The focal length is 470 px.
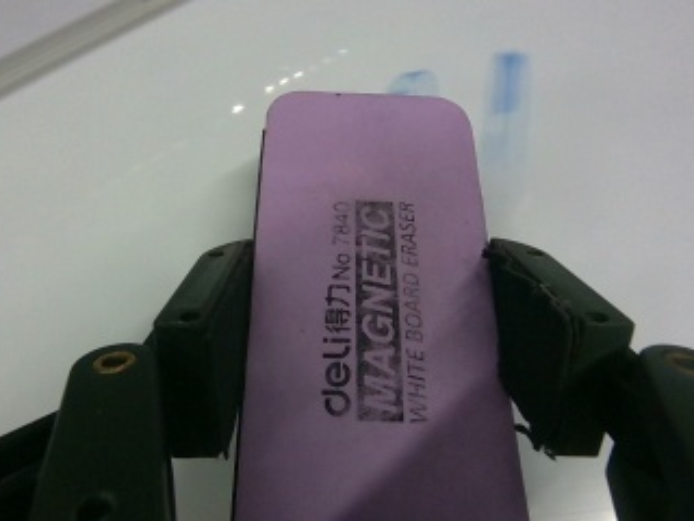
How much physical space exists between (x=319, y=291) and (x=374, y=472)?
0.103ft

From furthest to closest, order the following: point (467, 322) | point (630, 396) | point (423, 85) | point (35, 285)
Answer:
point (423, 85)
point (35, 285)
point (467, 322)
point (630, 396)

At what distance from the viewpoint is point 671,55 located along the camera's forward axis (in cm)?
16.3

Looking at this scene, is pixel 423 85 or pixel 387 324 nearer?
pixel 387 324

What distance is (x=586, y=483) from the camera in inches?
4.08

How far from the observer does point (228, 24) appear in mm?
171

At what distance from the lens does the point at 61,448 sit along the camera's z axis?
1.96 inches

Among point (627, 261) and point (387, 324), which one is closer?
point (387, 324)

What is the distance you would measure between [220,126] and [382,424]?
0.371 ft

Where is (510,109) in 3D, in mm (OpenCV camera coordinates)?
(52, -49, 154)

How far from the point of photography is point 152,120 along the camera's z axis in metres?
0.153

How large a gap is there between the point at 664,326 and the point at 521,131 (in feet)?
0.225

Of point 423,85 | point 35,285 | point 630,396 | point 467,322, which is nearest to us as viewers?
point 630,396

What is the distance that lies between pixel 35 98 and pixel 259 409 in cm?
14.8

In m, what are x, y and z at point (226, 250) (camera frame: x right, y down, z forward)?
(-0.023, -0.002, 0.089)

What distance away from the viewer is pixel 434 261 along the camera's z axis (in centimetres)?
9.0

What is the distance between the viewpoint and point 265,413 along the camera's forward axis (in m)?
0.076

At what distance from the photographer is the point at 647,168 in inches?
5.68

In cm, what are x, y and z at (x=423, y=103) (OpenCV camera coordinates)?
(1.7, -3.5, 10.6)

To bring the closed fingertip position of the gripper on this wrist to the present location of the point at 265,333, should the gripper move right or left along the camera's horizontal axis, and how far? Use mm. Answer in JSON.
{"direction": "left", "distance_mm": 19}

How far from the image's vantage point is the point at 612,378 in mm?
69

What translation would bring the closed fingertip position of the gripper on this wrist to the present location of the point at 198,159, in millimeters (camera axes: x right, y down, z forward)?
(-51, -39, 33)

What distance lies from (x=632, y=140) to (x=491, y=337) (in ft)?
0.335

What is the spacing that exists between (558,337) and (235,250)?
2.23 inches

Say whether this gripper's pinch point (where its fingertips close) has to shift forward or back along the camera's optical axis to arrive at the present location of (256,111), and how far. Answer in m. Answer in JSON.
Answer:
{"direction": "forward", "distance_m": 0.040}

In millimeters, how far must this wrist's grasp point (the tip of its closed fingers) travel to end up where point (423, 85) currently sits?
82
